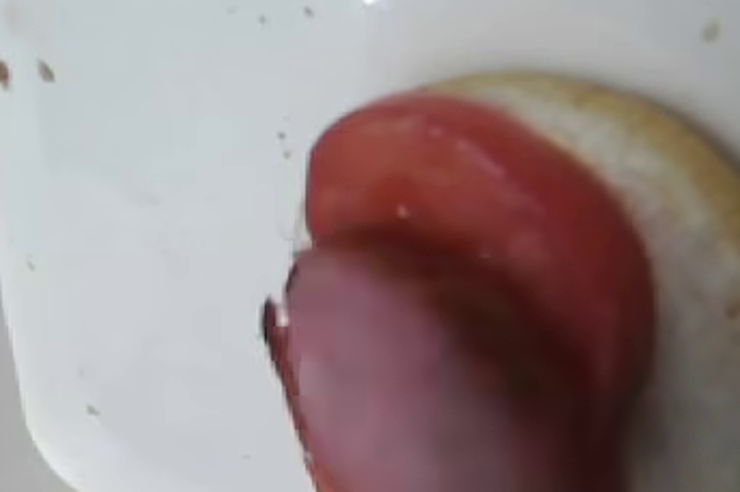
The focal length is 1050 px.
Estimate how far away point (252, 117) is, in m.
0.19
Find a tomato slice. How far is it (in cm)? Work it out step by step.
Location: (439, 168)
Endpoints: (332, 127), (652, 333)
Span in pixels = √((652 - 332)² + (333 - 127)²) = 381 px
Actual span ≈ 5.2 cm
Depth = focal length · actual span / span in pixels = 1050 · 5.2 / 381 = 14.3 cm
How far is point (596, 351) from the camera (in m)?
0.14
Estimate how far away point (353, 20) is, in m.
0.17
